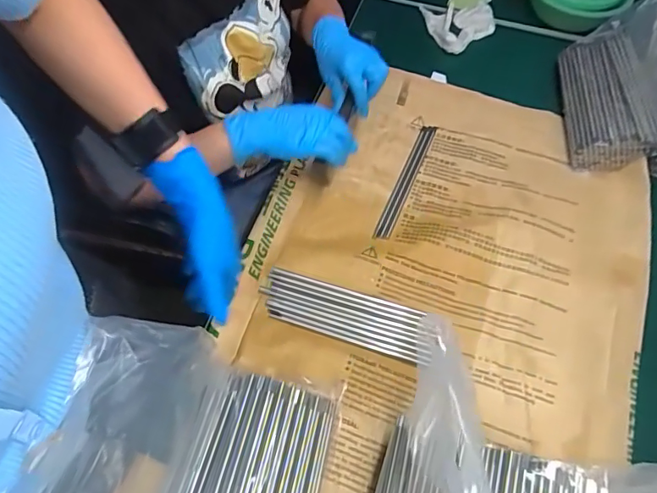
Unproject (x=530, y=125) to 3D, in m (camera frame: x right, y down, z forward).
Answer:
(0.336, -0.202, 0.815)

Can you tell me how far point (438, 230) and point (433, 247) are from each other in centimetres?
3.3

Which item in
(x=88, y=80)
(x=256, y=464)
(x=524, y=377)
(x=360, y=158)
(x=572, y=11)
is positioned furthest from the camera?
(x=572, y=11)

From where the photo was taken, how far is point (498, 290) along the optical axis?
2.124ft

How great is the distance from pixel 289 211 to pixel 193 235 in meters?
0.26

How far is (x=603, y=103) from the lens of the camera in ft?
2.53

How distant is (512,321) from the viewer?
627 millimetres

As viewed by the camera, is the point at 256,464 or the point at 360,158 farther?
the point at 360,158

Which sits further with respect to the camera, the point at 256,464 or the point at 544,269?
the point at 544,269

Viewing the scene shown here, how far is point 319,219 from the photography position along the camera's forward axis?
27.33 inches

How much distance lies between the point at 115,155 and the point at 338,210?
13.93 inches

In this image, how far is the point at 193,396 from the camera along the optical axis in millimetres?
486

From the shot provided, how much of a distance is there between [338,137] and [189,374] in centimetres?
35.6

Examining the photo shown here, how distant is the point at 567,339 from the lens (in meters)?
0.61

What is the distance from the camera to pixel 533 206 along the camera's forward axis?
2.331 feet

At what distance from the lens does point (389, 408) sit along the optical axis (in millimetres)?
574

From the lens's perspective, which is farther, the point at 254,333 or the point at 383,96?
the point at 383,96

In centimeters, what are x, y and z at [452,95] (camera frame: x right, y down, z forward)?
(21.5, -26.4, 84.3)

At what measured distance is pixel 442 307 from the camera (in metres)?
0.64

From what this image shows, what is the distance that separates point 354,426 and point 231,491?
0.16 metres

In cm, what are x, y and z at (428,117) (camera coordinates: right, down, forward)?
(16.7, -21.6, 80.6)

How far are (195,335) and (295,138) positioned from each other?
0.28 m

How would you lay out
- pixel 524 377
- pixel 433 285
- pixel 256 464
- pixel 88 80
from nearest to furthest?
pixel 88 80
pixel 256 464
pixel 524 377
pixel 433 285
